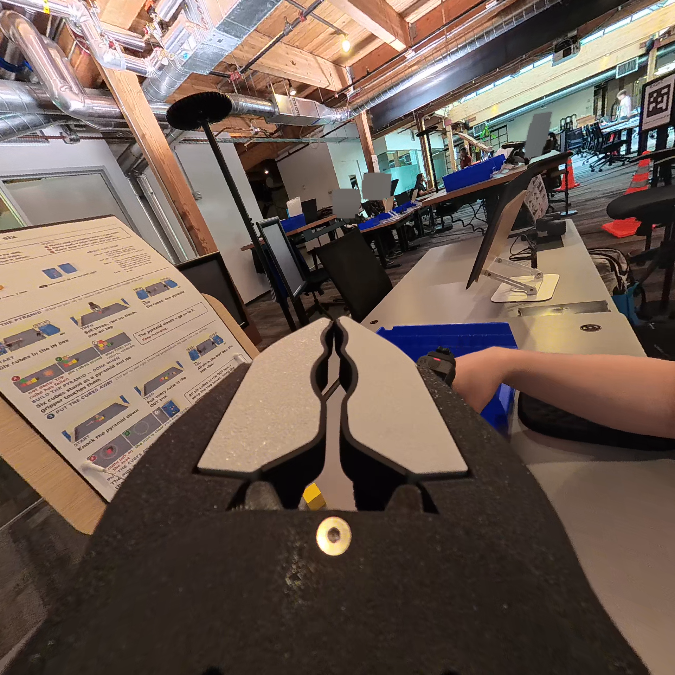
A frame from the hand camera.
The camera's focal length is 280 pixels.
Query: Depth estimate for the instruction sheet near column 91, row 328, please. Answer in a sentence.
Result: Along the camera's viewing axis, the instruction sheet near column 91, row 328 is 15.9 inches out.
Query: Determine whether the bin near column 449, row 338 or the forearm near column 547, row 387 is closer to the camera. Answer in a sentence.
Result: Between the bin near column 449, row 338 and the forearm near column 547, row 387, the one more in the foreground is the forearm.
Query: What's the straight distance from the forearm near column 547, row 387 over to the bin near column 449, row 338? Answer in a sentence.
Result: Going straight from the forearm near column 547, row 387 to the bin near column 449, row 338 covers 10.7 inches.
Query: i need the depth for the spot at column 526, row 49
Answer in a sentence.
Result: The range from the camera to the spot at column 526, row 49 is 174.3 inches.
Query: what is distance between the spot at column 651, row 462 and the spot at column 526, row 49
Answer in a sentence.
Result: The 3D distance between the spot at column 651, row 462 and the spot at column 526, row 49 comes to 263.7 inches.
Query: Estimate the distance between the camera and the spot at column 651, row 462. Answer in a sentence.
Result: From where the picture was taken, the spot at column 651, row 462 is about 14.0 inches away.
